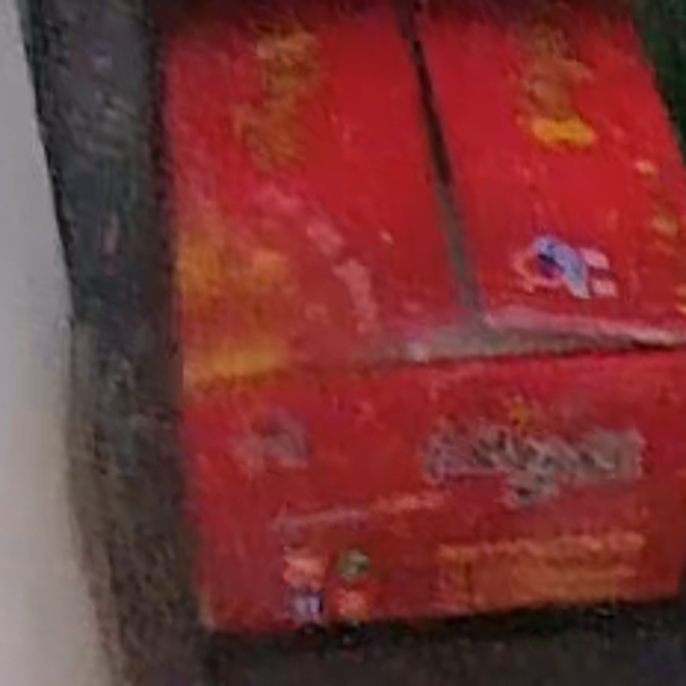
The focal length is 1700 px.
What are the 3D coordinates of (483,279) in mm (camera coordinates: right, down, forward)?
(58, -26, 697)

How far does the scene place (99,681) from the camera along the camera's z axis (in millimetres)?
815

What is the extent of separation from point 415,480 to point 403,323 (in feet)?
0.29

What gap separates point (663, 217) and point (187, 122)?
0.702 ft

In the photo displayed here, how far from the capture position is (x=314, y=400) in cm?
70.1

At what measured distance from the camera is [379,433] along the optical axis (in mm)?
715

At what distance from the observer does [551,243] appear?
714 millimetres

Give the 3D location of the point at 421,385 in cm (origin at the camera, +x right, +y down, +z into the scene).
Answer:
(3.2, 1.7, 69.7)

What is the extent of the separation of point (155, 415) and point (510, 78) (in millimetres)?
240

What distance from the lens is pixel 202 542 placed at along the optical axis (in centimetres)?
75.1

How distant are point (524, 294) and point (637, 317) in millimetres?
48

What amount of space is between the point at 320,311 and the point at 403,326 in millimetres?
33

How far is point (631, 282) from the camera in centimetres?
71.3

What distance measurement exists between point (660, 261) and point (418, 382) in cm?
12.2

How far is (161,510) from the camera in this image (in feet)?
2.92

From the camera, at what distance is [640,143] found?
785 mm

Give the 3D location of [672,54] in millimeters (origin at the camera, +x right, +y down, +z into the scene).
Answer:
(188, -164, 971)

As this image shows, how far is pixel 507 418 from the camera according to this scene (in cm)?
71.4
